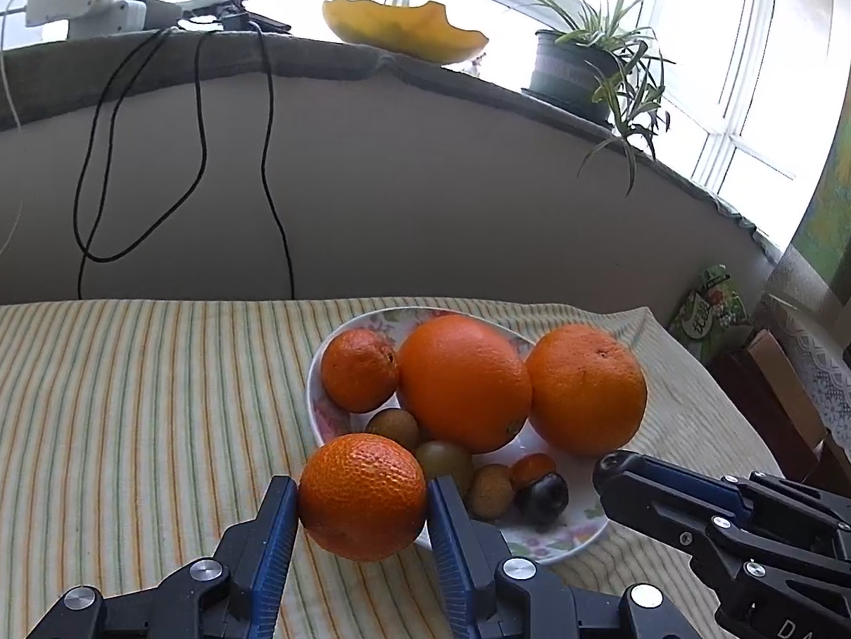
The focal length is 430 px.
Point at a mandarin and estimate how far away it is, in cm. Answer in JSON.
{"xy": [362, 498], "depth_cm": 10.7}
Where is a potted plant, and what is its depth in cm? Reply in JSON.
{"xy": [576, 70], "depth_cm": 41.1}
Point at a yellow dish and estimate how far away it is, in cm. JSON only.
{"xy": [403, 32], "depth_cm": 32.1}
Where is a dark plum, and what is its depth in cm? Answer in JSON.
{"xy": [542, 498], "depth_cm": 17.8}
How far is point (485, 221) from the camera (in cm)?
48.3
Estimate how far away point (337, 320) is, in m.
0.308
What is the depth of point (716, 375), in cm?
66.7
